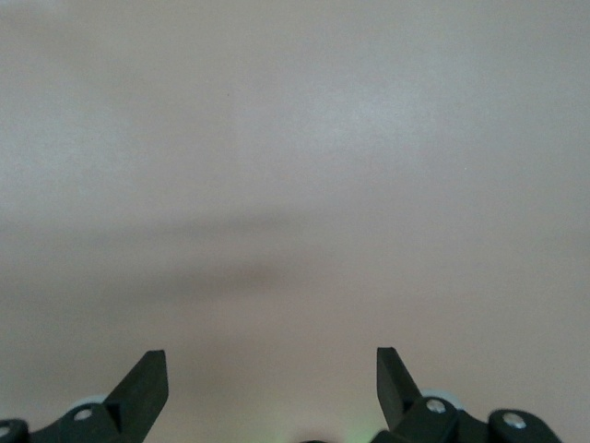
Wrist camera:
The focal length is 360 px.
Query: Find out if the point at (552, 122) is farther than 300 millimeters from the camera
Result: Yes
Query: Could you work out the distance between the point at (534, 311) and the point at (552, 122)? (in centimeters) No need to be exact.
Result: Approximately 33 centimeters
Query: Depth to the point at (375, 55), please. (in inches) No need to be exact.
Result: Approximately 23 inches
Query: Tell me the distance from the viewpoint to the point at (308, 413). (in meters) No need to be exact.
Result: Approximately 0.69 meters
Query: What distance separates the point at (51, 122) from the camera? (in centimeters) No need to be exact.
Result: Approximately 62 centimeters
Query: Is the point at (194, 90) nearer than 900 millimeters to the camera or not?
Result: Yes
